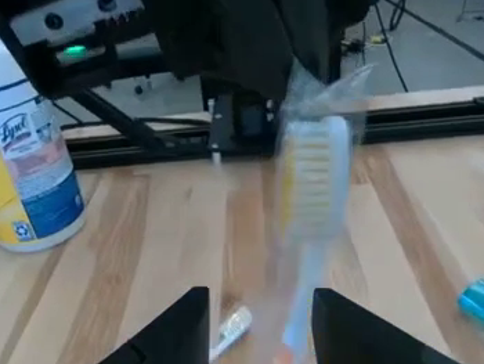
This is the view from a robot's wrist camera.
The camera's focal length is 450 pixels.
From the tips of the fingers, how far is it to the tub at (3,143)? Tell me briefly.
Distance from the claw tips to the tub at (3,143) is estimated at 0.397 meters.
